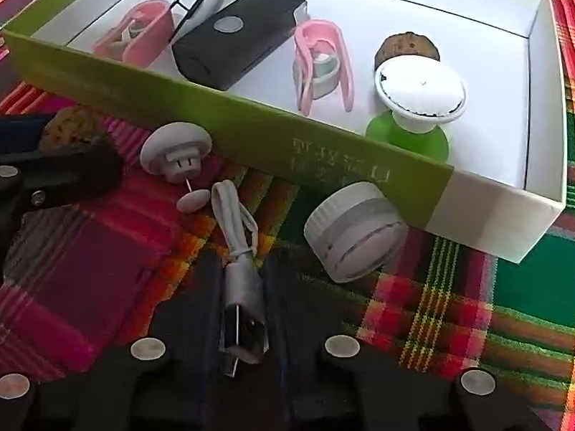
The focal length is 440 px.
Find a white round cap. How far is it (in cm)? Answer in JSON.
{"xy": [350, 236], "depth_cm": 11.6}
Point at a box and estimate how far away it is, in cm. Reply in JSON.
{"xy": [240, 129], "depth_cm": 14.6}
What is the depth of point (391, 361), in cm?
7.0
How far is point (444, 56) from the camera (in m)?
0.198
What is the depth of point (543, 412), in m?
0.092
